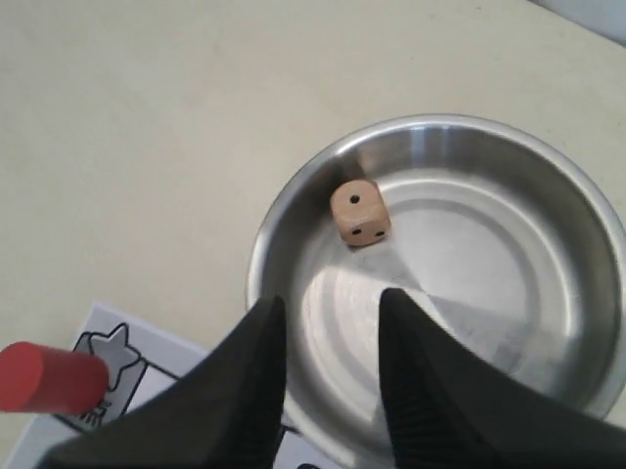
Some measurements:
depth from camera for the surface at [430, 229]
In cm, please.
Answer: 28.5 cm
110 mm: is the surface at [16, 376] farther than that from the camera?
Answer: yes
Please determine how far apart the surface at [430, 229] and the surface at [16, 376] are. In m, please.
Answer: 0.234 m
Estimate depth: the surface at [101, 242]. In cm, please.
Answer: 33.4 cm
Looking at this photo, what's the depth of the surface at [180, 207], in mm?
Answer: 331 mm
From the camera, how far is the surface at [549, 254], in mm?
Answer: 261 mm
